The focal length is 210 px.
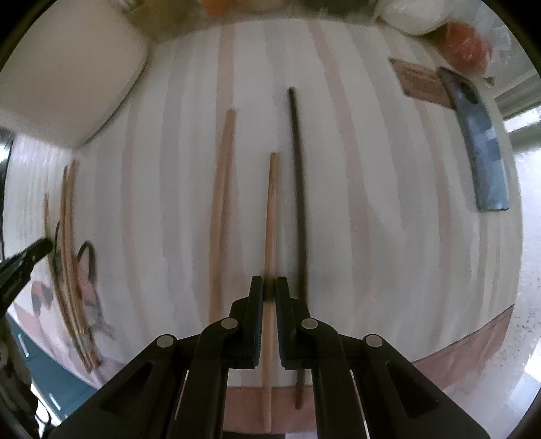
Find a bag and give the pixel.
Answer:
(463, 43)

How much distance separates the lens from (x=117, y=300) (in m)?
0.120

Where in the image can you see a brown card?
(422, 81)

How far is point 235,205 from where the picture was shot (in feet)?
0.376

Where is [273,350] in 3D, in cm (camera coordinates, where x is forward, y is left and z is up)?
(11.3, -0.2, -7.5)

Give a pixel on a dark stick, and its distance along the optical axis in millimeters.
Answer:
(299, 189), 113 millimeters

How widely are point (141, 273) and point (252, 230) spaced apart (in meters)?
0.081

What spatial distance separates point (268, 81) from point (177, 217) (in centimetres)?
10.6

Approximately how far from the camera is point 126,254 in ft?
0.389

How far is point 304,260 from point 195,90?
0.135 m

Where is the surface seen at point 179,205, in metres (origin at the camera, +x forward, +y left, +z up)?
(0.116, 0.054, 0.014)

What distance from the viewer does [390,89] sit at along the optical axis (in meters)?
0.109

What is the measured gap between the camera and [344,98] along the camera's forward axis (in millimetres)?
111

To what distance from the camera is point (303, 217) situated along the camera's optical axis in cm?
11.3

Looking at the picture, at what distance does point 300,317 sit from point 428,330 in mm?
115

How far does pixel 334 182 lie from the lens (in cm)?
11.2

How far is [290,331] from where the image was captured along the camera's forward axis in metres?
0.074
